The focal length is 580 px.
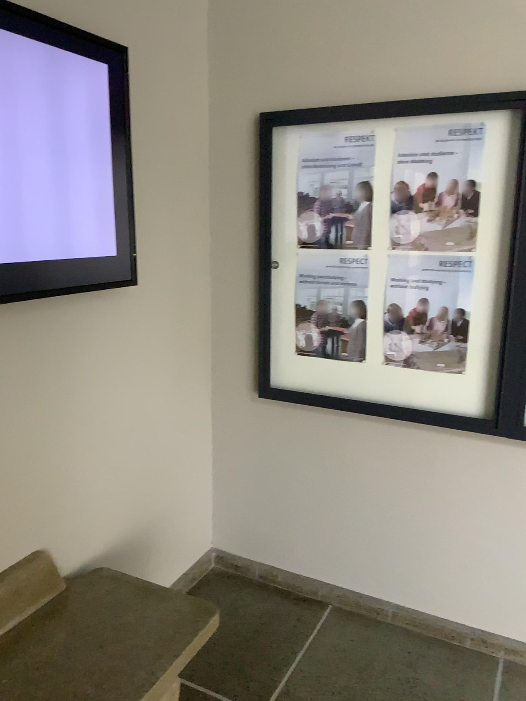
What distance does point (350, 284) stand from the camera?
223cm

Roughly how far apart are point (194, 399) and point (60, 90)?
52.9 inches

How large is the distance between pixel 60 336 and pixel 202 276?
78 centimetres

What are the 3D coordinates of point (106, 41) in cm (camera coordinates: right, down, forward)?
(-48, -93, 179)

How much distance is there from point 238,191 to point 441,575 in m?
1.73

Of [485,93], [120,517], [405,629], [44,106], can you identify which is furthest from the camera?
[405,629]

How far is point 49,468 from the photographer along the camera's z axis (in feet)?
5.94

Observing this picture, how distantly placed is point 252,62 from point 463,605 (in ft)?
7.38

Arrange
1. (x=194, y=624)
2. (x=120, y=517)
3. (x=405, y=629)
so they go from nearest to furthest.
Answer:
(x=194, y=624) → (x=120, y=517) → (x=405, y=629)

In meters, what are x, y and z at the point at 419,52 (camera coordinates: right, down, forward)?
(0.53, -0.98, 1.96)

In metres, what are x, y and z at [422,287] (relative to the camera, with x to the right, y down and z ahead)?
(0.58, -0.20, 2.10)

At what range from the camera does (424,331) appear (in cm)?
213

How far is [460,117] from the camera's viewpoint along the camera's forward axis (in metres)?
1.93

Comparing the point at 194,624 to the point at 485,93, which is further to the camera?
the point at 485,93

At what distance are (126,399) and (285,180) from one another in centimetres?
102

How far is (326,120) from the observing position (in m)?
2.13

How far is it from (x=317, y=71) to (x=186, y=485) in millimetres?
1746

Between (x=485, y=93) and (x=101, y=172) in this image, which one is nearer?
(x=101, y=172)

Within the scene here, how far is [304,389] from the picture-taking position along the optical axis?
93.7 inches

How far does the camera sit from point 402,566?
2346mm

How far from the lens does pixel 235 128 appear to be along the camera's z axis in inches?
91.4

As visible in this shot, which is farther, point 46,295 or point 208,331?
point 208,331

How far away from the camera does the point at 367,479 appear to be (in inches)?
92.3
